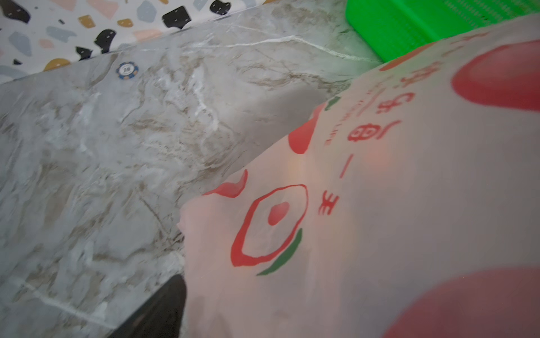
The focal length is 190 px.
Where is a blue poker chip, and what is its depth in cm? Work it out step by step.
Location: (128, 69)
Edge pixels: (118, 75), (136, 65)
Span in pixels = √((136 − 118)² + (75 − 65)²) = 21 px
True span ≈ 3.8 cm
Distance = focal length × true span / span in pixels = 190 × 3.8 / 21 = 34.4 cm
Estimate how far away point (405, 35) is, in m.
0.30
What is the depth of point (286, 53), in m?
0.38
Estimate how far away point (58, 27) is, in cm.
34.4
